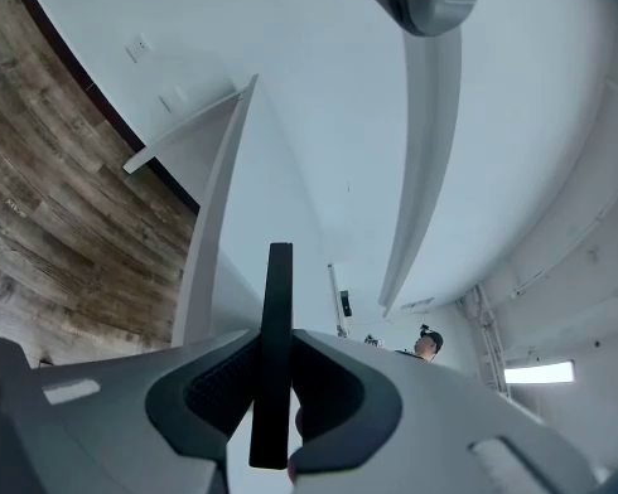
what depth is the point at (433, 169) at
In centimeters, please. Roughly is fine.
92 centimeters
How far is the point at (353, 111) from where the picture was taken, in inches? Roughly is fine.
27 inches
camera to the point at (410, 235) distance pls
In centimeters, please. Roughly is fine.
149 centimeters
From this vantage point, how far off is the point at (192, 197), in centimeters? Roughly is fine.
91 centimeters
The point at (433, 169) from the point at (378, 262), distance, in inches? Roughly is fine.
42 inches
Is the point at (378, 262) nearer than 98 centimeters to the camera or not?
no
